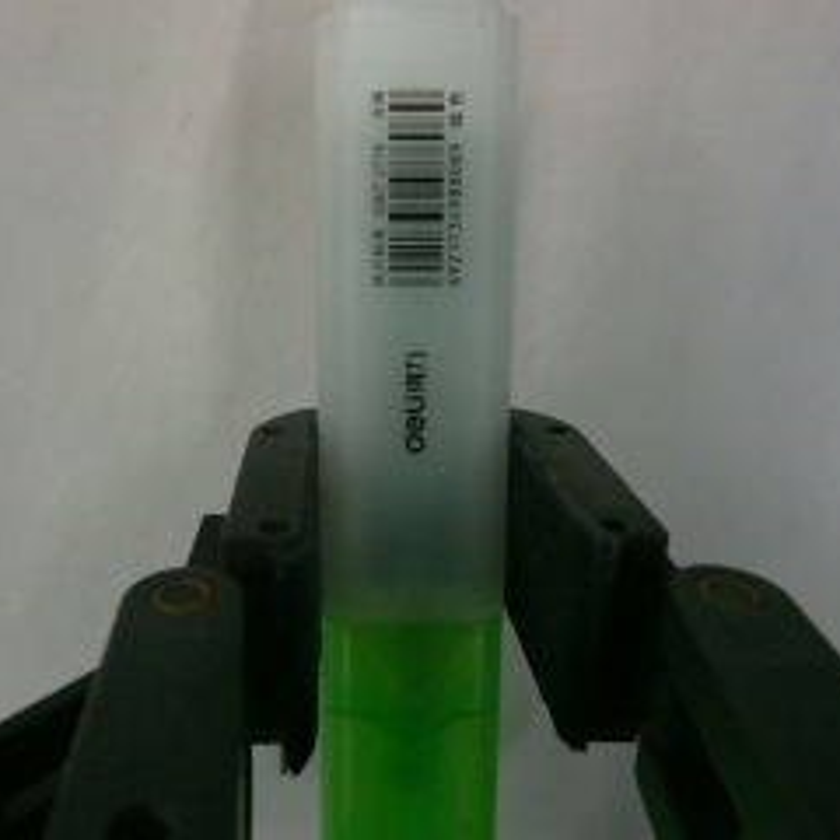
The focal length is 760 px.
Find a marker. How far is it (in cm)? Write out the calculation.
Position in the image: (414, 57)
Opposite edges: (320, 420), (509, 420)
Apparent size = 509 - 320 = 189 px
Physical size ≈ 2.2 cm
Depth = focal length · physical size / apparent size = 760 · 2.2 / 189 = 8.8 cm
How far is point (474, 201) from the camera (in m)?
0.08
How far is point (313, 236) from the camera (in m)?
0.13
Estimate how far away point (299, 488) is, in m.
0.08
